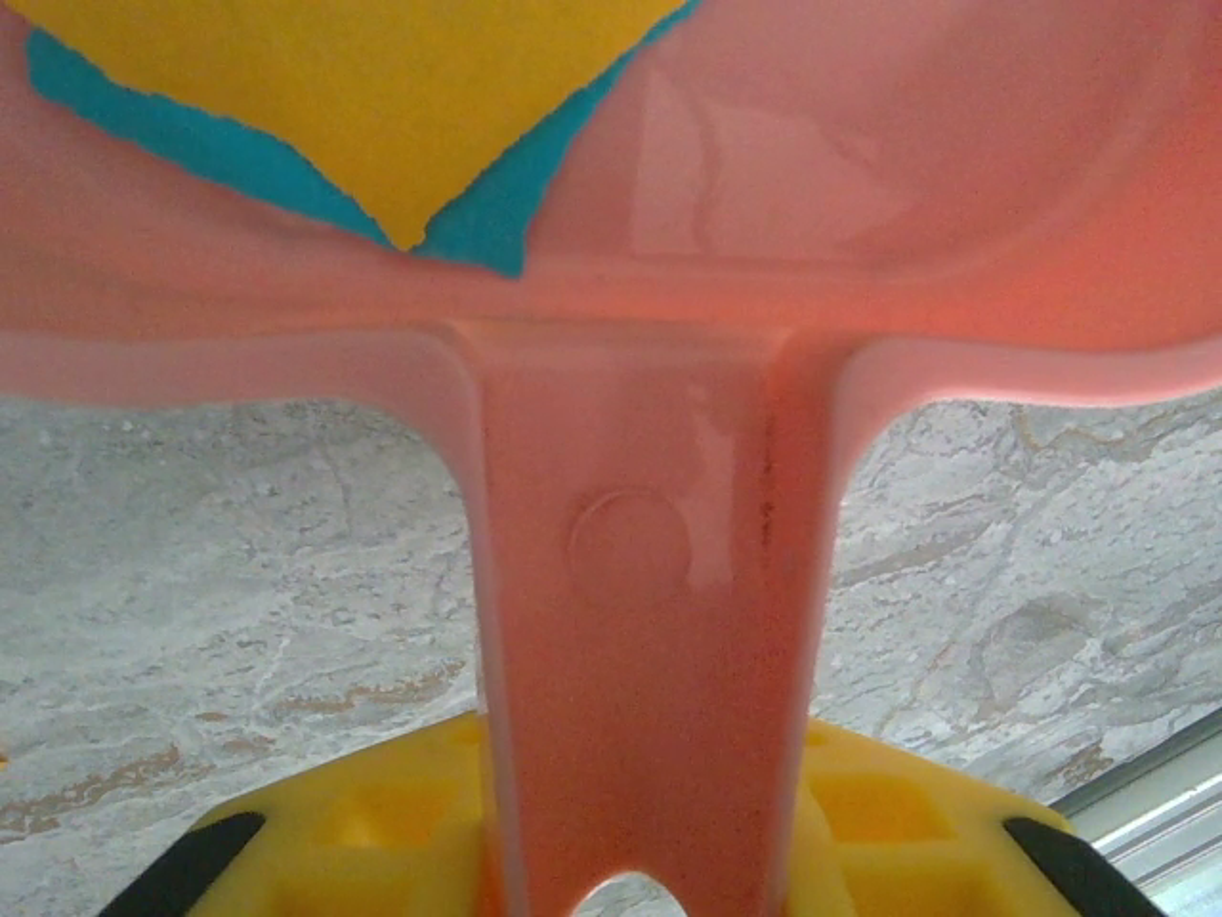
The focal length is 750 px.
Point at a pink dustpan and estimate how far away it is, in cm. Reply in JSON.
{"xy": [833, 214], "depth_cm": 8.3}
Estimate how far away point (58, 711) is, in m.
0.127
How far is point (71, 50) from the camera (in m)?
0.068
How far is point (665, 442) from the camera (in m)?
0.054
